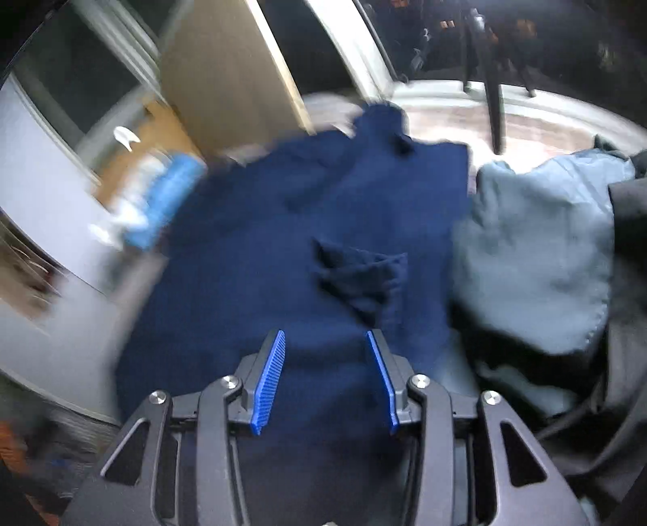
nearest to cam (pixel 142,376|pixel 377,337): pixel 377,337
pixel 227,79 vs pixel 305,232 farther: pixel 227,79
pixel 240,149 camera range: 54 cm
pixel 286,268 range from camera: 24 cm
